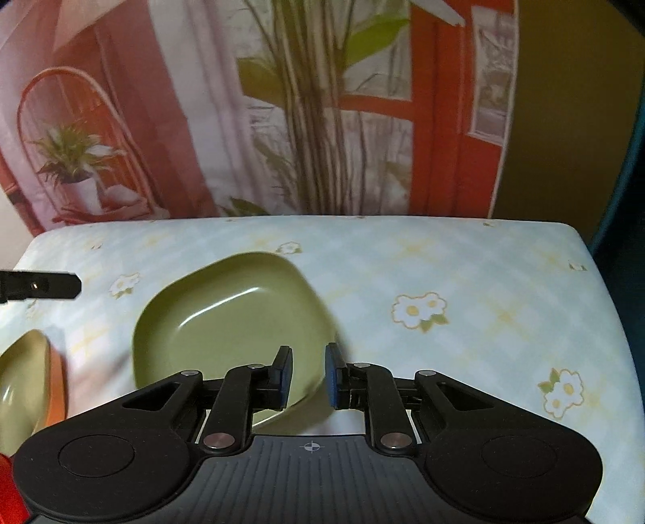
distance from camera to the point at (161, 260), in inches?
~12.8 inches.
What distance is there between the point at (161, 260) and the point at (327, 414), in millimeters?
~263 millimeters.
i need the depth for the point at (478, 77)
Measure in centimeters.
~21.7 centimeters.
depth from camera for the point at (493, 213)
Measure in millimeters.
~322 millimeters.
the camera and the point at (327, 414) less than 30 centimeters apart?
Yes.
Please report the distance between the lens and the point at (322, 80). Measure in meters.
~0.267 meters.
